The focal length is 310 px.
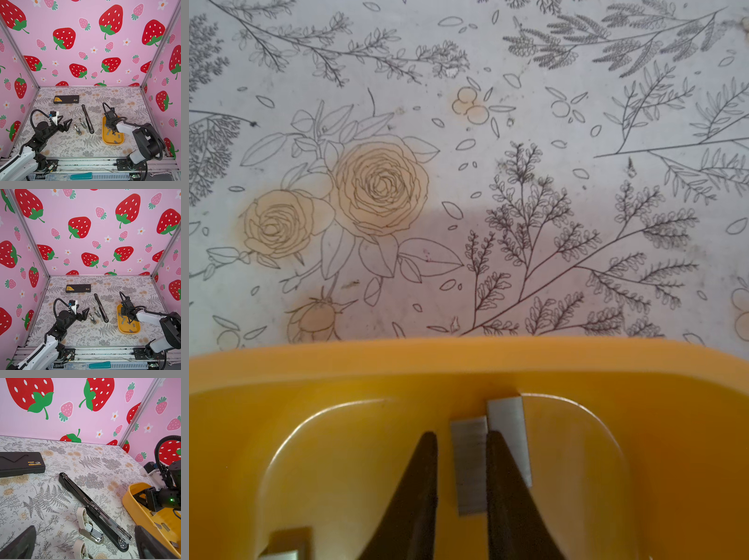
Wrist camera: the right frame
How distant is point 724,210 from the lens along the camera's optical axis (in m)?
0.136

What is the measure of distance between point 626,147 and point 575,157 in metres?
0.023

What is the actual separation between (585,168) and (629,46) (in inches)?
2.52

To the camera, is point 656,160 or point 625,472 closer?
point 625,472

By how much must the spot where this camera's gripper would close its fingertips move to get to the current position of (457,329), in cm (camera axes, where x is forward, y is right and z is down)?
(2.4, -0.1, -3.1)

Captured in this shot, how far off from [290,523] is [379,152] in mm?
129

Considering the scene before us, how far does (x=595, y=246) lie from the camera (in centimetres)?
12.9

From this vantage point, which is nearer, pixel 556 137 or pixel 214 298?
pixel 214 298

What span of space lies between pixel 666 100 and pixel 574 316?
0.103 metres

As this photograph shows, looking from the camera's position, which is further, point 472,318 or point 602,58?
point 602,58

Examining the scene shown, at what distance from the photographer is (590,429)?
11.5cm

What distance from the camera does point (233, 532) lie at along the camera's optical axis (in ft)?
0.322

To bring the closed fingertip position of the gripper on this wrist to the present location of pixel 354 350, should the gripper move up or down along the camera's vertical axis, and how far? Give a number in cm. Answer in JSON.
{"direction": "up", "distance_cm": 3.7}

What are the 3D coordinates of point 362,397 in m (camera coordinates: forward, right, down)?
(0.109, -0.037, 0.038)

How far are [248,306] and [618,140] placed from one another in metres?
0.164

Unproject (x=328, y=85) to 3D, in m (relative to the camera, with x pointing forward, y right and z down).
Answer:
(0.131, -0.060, -0.078)

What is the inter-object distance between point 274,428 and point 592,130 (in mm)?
163

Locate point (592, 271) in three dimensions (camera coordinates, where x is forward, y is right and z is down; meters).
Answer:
(0.128, 0.049, -0.003)

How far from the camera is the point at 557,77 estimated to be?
0.140 metres

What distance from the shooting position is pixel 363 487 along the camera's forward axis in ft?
0.351

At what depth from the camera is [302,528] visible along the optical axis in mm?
103

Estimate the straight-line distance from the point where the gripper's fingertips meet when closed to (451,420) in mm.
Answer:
16

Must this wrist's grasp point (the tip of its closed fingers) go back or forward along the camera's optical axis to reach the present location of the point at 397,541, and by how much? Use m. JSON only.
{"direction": "back", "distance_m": 0.036}

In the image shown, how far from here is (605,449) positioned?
11.4cm

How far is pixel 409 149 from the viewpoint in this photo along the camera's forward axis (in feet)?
0.425
